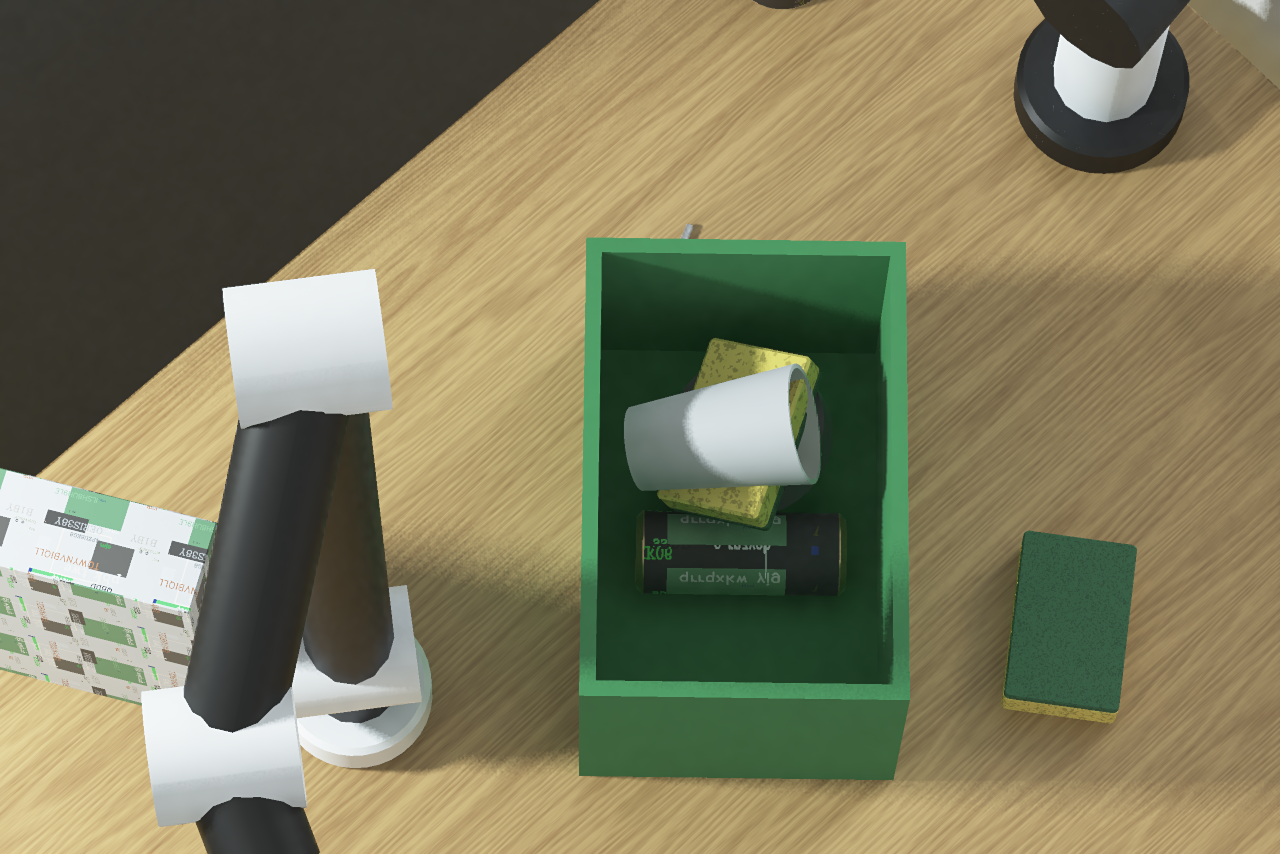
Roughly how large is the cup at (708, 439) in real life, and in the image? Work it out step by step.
Physical size ≈ 12.8 cm
Endpoints: (626, 453), (818, 421)
Apparent size = √((818 - 626)² + (453 - 421)²) = 195 px
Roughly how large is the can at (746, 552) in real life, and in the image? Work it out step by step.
Physical size ≈ 13.3 cm
Endpoints: (636, 551), (846, 554)
Apparent size = √((846 - 636)² + (554 - 551)²) = 210 px
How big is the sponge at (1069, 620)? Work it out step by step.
Physical size ≈ 11.7 cm
Endpoints: (1058, 715), (1080, 538)
Apparent size = √((1080 - 1058)² + (715 - 538)²) = 178 px
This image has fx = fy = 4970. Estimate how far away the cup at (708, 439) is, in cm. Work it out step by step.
Distance from the camera = focal length × physical size / apparent size = 4970 × 12.8 / 195 = 326.2 cm
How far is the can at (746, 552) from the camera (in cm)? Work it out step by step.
Distance from the camera = focal length × physical size / apparent size = 4970 × 13.3 / 210 = 314.8 cm
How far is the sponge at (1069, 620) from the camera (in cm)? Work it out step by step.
Distance from the camera = focal length × physical size / apparent size = 4970 × 11.7 / 178 = 326.7 cm
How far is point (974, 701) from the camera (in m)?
3.18
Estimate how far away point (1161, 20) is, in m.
3.12
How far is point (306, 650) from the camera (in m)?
3.04
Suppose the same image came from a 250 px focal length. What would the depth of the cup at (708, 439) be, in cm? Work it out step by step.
Distance from the camera = focal length × physical size / apparent size = 250 × 12.8 / 195 = 16.4 cm
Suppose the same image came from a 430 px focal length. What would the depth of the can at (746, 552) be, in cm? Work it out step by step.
Distance from the camera = focal length × physical size / apparent size = 430 × 13.3 / 210 = 27.2 cm
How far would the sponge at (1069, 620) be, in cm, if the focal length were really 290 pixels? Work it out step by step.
Distance from the camera = focal length × physical size / apparent size = 290 × 11.7 / 178 = 19.1 cm
